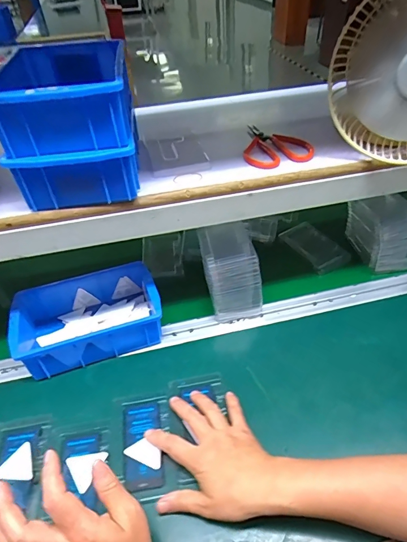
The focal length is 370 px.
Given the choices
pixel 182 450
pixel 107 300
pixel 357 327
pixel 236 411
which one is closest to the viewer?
pixel 182 450

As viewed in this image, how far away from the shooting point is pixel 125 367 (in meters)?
0.518

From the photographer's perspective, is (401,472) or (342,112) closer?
(401,472)

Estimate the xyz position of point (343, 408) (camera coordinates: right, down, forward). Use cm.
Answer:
(18.4, 18.2, 47.7)

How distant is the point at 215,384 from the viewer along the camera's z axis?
1.623ft

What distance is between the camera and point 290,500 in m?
0.343

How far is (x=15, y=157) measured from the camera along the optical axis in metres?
0.377

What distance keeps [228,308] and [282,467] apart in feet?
0.824

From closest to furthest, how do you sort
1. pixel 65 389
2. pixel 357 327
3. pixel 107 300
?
pixel 65 389 → pixel 357 327 → pixel 107 300

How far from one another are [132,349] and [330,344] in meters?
0.292

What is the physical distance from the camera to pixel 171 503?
0.383m

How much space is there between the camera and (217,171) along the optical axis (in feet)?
1.546

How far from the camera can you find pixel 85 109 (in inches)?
13.92

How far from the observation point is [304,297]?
0.607 meters

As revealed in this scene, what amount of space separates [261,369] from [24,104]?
41.1 cm

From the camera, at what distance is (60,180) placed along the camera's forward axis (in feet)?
1.311

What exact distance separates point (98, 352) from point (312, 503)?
329 millimetres

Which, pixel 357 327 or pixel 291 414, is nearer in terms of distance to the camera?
pixel 291 414

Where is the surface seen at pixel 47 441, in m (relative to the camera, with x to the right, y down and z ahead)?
(-0.190, 0.209, 0.452)

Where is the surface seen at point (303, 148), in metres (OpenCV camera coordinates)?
(0.136, -0.165, 0.503)

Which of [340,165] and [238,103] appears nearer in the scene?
[340,165]

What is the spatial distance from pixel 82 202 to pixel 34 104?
0.108 meters

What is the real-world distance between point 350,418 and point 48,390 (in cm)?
40.3
